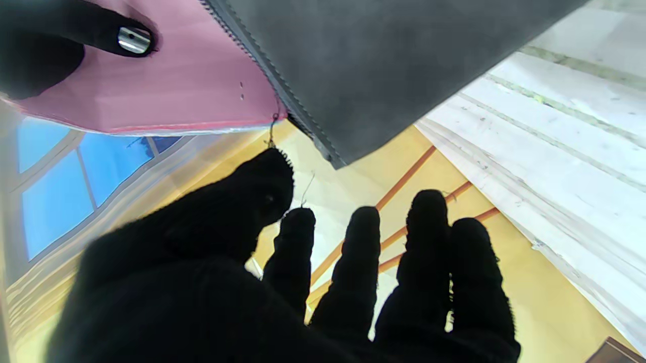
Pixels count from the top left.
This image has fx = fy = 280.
Question: How far is the point at (x=426, y=274) from where the picture was taken? Use a full sentence.
Answer: The distance between the camera and the point at (x=426, y=274) comes out to 11.3 cm.

Question: Figure out the depth difference between the point at (x=325, y=230) and the closer pink documents at pixel (x=176, y=85)
Use a full sentence.
Answer: The distance from the camera to the point at (x=325, y=230) exceeds that to the pink documents at pixel (x=176, y=85) by 33.6 cm.

Question: Estimate the camera's range to the grey pouch at pixel (x=378, y=61). Use a full sentence.
Answer: The grey pouch at pixel (x=378, y=61) lies at roughly 12.4 cm from the camera.

Question: Depth-wise, the point at (x=583, y=129) or the point at (x=481, y=204): which comes first? Use a full sentence.
Answer: Between the point at (x=583, y=129) and the point at (x=481, y=204), the one closer to the camera is the point at (x=583, y=129).

Question: Determine the distance from the pink documents at pixel (x=176, y=85) to the point at (x=583, y=129). Use a full sentence.
Answer: The Euclidean distance from the pink documents at pixel (x=176, y=85) to the point at (x=583, y=129) measures 29.8 cm.

